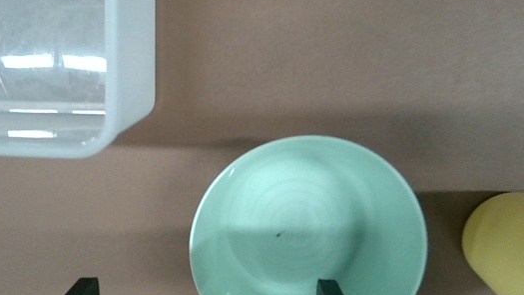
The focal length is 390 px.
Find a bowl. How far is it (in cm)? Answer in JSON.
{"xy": [304, 210], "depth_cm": 23.9}
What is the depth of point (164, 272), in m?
0.248
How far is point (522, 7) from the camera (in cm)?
21.8
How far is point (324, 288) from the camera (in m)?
0.140
